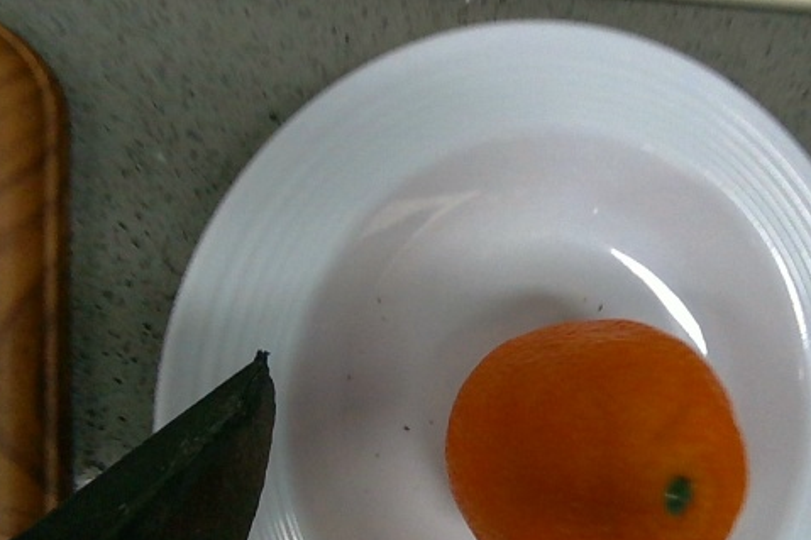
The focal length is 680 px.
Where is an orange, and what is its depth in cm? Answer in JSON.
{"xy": [596, 451], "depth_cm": 13.8}
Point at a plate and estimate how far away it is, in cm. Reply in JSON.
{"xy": [502, 180], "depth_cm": 20.1}
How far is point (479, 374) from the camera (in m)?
0.17
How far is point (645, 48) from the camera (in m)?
0.20
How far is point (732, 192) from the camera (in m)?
0.21
